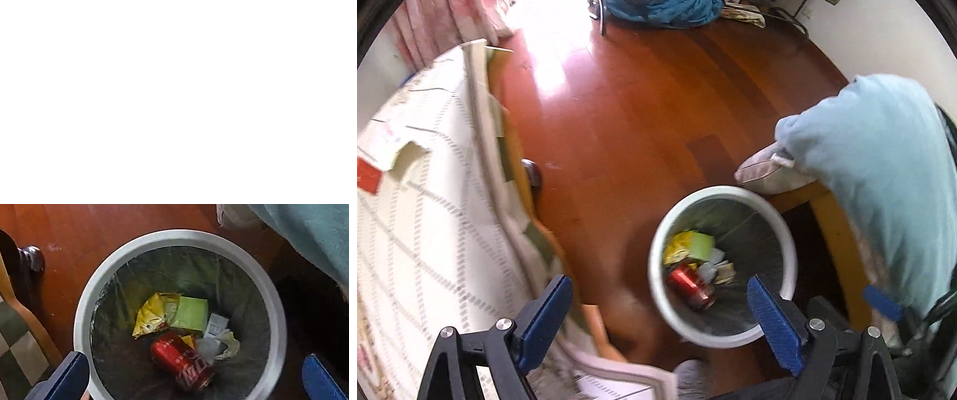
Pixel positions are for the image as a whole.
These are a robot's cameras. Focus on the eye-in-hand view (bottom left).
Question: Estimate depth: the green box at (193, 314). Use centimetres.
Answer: About 44.5 cm.

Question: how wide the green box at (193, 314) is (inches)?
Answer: About 2.2 in.

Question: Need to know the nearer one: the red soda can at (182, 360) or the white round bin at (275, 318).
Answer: The white round bin.

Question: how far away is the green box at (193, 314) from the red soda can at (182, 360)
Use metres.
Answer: About 0.082 m.

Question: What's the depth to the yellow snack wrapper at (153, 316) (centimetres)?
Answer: About 40.2 cm.

